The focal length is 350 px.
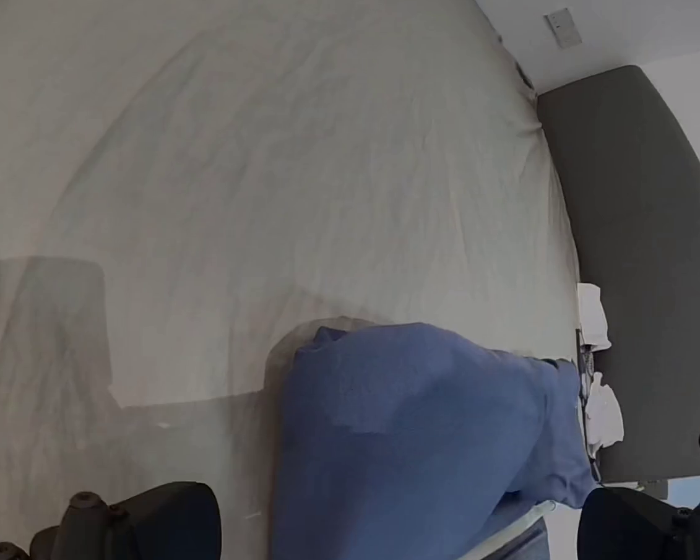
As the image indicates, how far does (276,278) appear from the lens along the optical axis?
0.164m

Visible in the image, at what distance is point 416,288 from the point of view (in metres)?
0.246

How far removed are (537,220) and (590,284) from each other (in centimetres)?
37.6

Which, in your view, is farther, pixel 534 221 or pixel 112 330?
pixel 534 221

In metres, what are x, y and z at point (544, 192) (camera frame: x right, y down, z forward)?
(0.448, -0.218, 0.731)

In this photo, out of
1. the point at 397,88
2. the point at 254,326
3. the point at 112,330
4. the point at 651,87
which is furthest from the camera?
the point at 651,87

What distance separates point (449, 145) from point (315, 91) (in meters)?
0.194

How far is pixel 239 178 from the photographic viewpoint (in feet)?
0.532

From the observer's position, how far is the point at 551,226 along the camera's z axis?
70.6 cm

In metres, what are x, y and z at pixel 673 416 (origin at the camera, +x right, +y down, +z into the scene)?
(0.766, 0.313, 0.549)

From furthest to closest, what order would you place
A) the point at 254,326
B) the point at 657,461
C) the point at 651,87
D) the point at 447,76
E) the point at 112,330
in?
the point at 651,87 → the point at 657,461 → the point at 447,76 → the point at 254,326 → the point at 112,330

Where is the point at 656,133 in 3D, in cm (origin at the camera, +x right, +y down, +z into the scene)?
(98.2, -53.2, 80.7)

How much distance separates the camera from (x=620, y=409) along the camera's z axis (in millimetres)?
659

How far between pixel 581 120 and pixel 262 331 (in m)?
1.406

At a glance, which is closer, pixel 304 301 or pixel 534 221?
pixel 304 301

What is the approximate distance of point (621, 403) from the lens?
0.664 meters

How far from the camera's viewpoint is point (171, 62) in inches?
5.69

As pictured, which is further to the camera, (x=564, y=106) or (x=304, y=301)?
(x=564, y=106)

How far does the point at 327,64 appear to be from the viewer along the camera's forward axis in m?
0.235

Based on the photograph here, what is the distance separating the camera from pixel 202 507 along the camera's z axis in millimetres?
74

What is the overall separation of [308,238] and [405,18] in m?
0.386

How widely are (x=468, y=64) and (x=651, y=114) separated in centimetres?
88.9

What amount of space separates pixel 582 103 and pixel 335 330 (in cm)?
145.3
